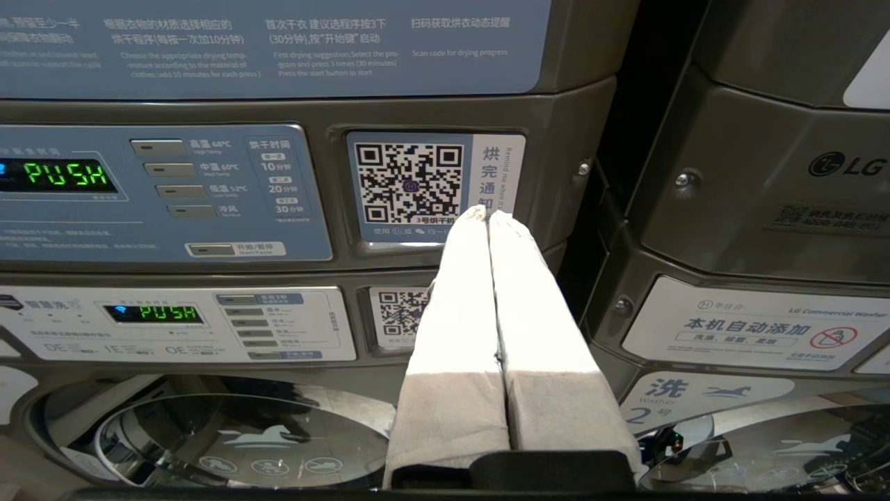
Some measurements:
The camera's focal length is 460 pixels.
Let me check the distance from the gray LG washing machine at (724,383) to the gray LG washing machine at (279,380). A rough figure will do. 17 inches
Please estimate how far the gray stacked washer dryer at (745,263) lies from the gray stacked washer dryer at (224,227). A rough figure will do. 14 inches
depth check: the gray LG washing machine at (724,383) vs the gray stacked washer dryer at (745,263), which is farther the gray LG washing machine
